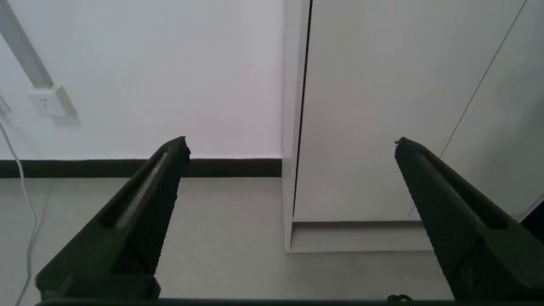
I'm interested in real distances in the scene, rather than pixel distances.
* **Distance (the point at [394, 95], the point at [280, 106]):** 30 centimetres
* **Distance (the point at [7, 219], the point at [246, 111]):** 63 centimetres
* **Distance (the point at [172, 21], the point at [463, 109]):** 50 centimetres
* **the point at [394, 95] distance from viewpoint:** 35 centimetres
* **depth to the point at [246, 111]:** 62 centimetres
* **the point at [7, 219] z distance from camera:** 65 centimetres
